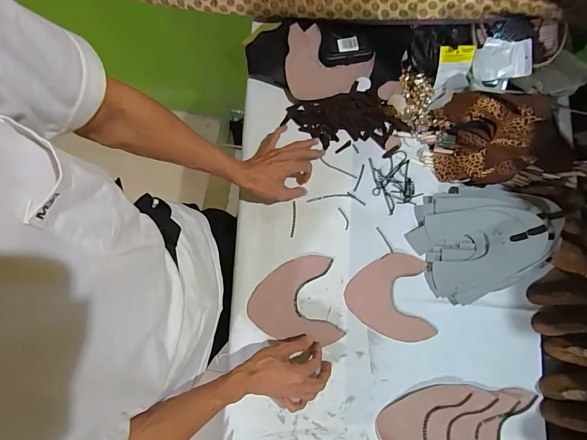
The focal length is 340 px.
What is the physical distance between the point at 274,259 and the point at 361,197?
0.706ft

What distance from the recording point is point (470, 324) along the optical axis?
0.633 meters

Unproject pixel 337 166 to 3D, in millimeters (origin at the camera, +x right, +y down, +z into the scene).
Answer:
(90, -110, 689)

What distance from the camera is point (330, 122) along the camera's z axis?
2.284 ft

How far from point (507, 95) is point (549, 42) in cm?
17.1

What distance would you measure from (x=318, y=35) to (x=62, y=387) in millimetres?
748

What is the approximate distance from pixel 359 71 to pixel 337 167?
213mm

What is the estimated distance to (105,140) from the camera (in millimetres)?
385

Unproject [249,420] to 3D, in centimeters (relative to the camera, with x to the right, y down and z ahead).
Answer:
(-7.9, 35.6, 60.1)

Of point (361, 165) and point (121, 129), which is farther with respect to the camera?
point (361, 165)

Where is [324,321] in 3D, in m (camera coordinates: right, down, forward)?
(0.057, 0.191, 0.630)

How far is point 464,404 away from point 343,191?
44.4 centimetres

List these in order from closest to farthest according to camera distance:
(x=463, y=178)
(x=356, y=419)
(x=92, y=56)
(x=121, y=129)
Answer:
(x=92, y=56) < (x=121, y=129) < (x=356, y=419) < (x=463, y=178)

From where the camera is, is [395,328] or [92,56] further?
[395,328]

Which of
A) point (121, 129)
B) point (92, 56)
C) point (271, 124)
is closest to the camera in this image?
point (92, 56)

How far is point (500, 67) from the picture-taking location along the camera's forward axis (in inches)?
26.29

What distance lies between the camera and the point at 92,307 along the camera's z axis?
26.0 centimetres

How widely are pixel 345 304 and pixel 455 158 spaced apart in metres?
0.351

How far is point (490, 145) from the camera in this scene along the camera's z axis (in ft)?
2.038

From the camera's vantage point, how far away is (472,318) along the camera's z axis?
0.635 metres

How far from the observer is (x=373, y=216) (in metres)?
0.673

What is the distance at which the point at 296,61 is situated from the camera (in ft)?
2.249
